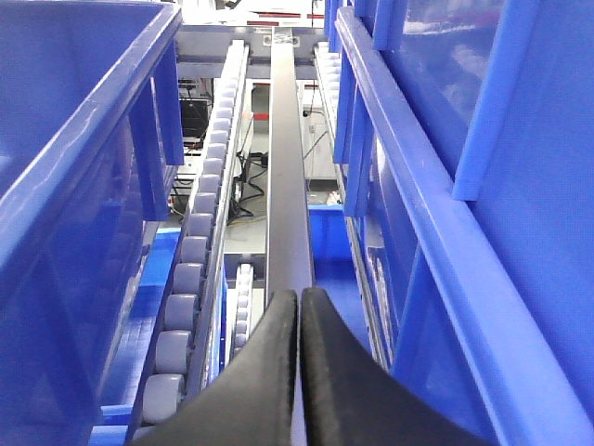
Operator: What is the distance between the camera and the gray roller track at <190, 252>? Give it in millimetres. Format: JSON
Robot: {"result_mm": 416}
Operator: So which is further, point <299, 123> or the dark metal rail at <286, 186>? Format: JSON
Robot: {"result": "point <299, 123>"}
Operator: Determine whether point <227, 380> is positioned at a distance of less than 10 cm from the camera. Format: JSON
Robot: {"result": true}
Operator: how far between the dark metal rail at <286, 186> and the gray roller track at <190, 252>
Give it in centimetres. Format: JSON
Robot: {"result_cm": 12.1}
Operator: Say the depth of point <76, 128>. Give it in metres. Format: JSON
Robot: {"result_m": 0.230}
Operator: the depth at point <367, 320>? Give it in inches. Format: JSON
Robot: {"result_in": 16.4}
